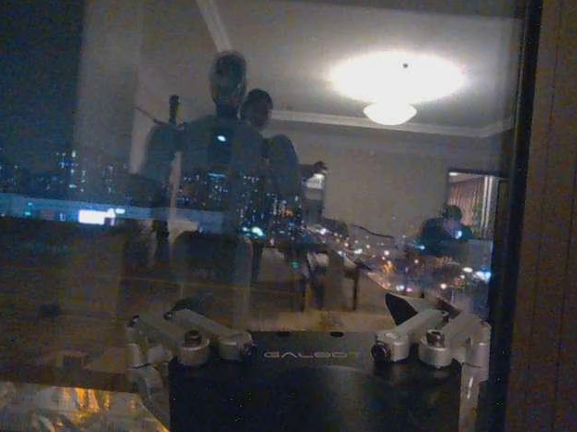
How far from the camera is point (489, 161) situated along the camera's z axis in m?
0.098

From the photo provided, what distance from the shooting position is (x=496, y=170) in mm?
98

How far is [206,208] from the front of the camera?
104 mm

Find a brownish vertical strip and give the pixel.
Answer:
(557, 224)

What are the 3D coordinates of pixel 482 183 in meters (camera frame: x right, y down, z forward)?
(0.054, -0.009, 0.101)

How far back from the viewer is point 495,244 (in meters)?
0.098

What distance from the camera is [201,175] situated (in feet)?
0.331

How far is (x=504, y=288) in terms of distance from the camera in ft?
0.311

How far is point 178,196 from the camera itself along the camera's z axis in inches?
4.08

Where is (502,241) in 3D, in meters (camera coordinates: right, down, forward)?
(0.057, 0.007, 0.096)

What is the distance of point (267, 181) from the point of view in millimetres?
102
